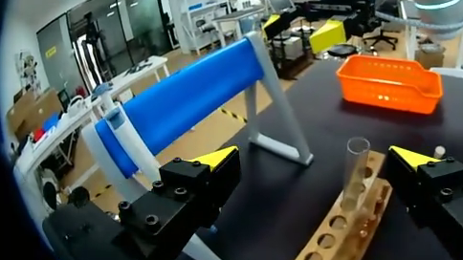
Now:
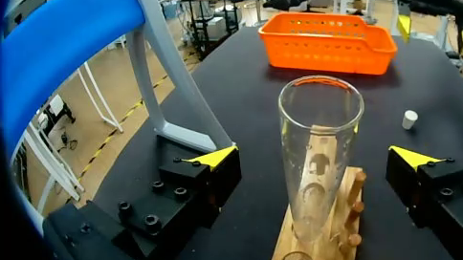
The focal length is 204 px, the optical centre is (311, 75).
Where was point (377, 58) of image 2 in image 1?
[426, 101]
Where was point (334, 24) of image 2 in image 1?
[395, 67]
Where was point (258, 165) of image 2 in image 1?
[327, 171]
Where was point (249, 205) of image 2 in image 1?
[316, 195]
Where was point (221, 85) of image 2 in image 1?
[305, 111]
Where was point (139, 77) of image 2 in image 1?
[249, 104]
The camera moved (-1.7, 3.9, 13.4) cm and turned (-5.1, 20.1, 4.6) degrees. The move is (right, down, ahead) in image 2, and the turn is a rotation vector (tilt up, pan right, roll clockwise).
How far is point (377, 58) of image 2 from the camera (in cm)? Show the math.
In image 1: (426, 101)
Lens distortion: too large to triangulate
Depth by eye: about 40.2 cm
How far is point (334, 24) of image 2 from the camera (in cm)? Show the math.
In image 1: (395, 67)
Lens distortion: too large to triangulate
Depth by eye: about 51.7 cm
